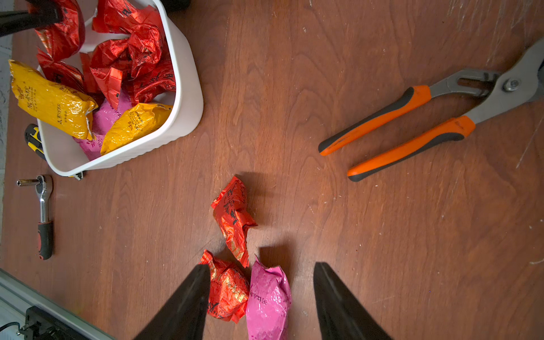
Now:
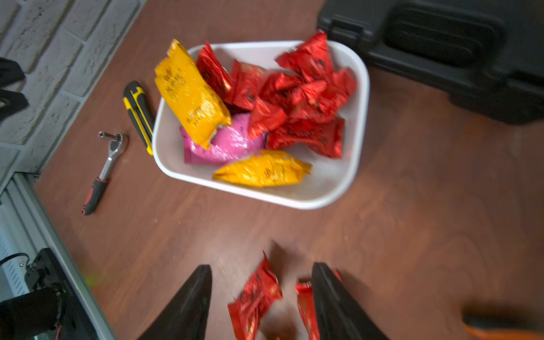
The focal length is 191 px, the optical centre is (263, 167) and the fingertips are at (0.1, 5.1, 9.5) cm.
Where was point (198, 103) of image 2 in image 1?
[56, 101]
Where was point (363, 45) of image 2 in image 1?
out of view
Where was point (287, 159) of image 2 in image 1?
[138, 105]
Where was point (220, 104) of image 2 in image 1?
[75, 93]
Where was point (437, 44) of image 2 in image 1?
out of view
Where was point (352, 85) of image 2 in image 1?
[155, 16]
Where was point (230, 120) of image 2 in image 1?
[96, 103]
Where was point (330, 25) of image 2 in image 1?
out of view
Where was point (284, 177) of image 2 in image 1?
[141, 120]
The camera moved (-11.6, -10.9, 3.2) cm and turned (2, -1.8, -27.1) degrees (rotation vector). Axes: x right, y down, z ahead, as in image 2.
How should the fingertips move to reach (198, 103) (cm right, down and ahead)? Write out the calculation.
Match in image 1: (56, 101)
Lens distortion: small
Without the rotation = (56, 101) rotated by (-2, 1.8, 27.1) degrees = (120, 29)
Parallax in x = 120 − 198 = -78 px
Pixels from centre = 120 − 263 = -143 px
Depth = (focal length × move right − pixels from centre × move ahead) ÷ parallax = (191 × (-11.6) − (-143) × 3.2) ÷ (-78) = (-2215.6 − (-457.6)) ÷ (-78) = -1758 ÷ (-78) = 22.5 cm
Right of the camera ≈ -7.6 cm
Down from the camera ≈ -7.1 cm
From the fingertips = (right, down, depth) − fingertips = (-7.6, -7.1, 22.5) − (0.1, 5.1, 9.5) = (-7.7, -12.2, 13.0) cm
Between the fingers? no
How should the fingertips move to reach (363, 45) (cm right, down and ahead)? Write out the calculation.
Match in image 1: out of view, so can't triangulate
Depth ≈ 20.1 cm
Right of the camera ≈ 10.6 cm
Down from the camera ≈ -12.0 cm
From the fingertips = (right, down, depth) − fingertips = (10.6, -12.0, 20.1) − (0.1, 5.1, 9.5) = (10.5, -17.1, 10.6) cm
Between the fingers? no
